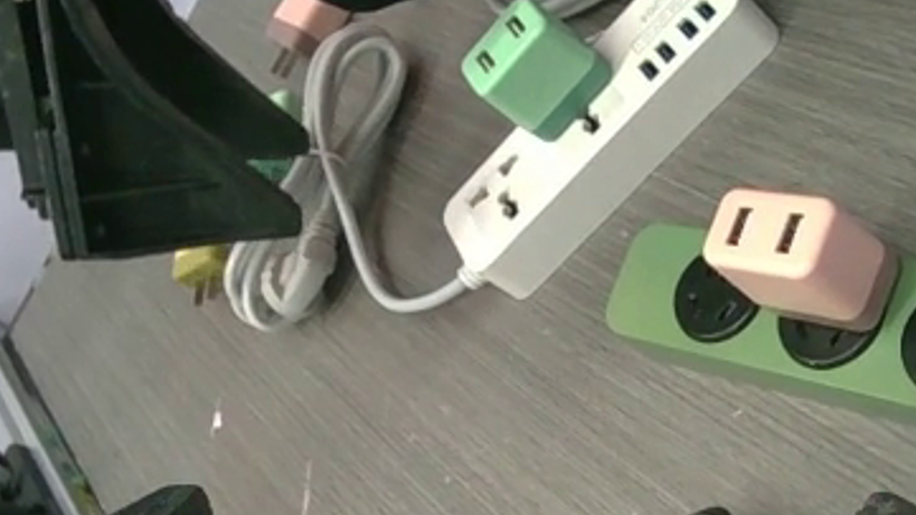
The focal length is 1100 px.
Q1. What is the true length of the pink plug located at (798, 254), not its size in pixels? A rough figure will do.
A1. 56 millimeters

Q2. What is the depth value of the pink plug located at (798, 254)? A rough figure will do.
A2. 307 millimeters

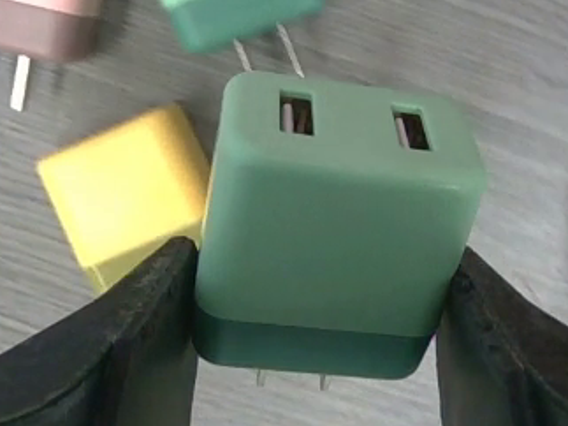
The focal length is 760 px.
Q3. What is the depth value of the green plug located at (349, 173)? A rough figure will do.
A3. 105 millimeters

